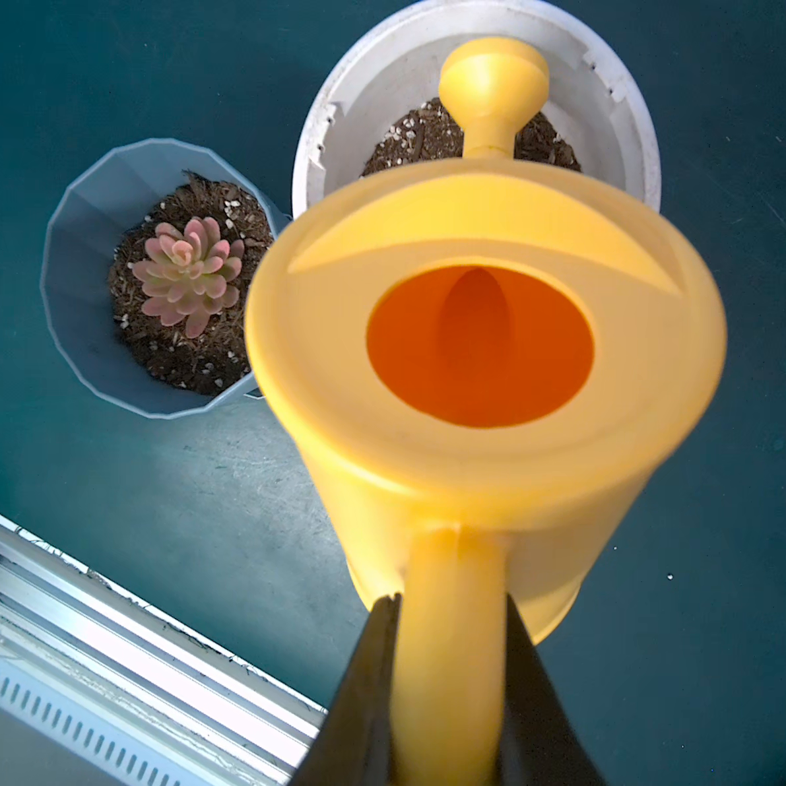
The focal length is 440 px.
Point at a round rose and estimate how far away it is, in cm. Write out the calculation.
Location: (493, 76)
Opposite edges: (439, 96), (547, 98)
Apparent size = √((547 - 439)² + (98 - 96)²) = 108 px
True size ≈ 4.2 cm
Depth = focal length · true size / apparent size = 440 · 4.2 / 108 = 17.1 cm
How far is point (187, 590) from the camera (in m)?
0.383
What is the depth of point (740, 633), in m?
0.346
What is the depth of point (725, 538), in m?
0.344
